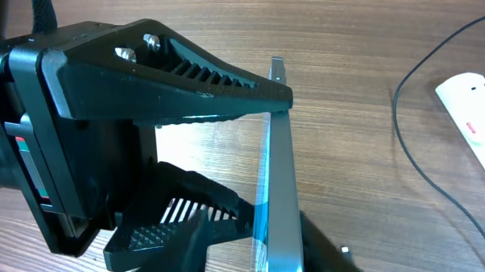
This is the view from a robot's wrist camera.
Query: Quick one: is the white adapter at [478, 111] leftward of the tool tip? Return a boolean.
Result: false
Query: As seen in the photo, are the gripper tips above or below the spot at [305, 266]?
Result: In the photo, the gripper tips are above the spot at [305, 266].
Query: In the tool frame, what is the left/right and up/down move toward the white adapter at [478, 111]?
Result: Go 0.317 m right and 0.059 m down.
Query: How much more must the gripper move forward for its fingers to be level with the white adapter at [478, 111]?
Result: 0.267 m ahead.
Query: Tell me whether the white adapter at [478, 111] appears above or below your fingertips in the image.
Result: In the image, the white adapter at [478, 111] is above the fingertips.
